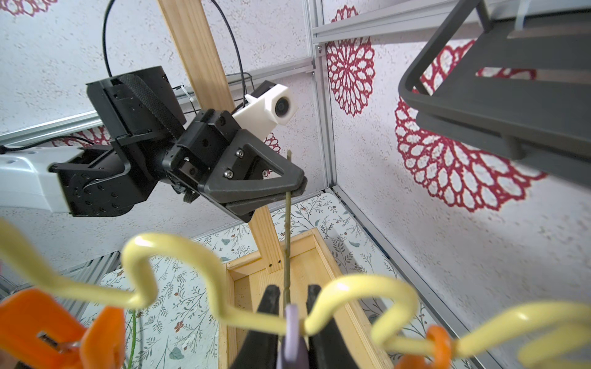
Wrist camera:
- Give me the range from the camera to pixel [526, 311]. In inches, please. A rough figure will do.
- 2 in
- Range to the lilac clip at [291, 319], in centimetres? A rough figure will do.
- 7 cm
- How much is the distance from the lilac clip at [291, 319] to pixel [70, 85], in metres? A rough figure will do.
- 0.67 m
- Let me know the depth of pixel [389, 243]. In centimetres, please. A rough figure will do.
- 51 cm
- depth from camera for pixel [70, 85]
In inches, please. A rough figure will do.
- 18 in
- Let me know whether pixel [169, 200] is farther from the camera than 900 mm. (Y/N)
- N
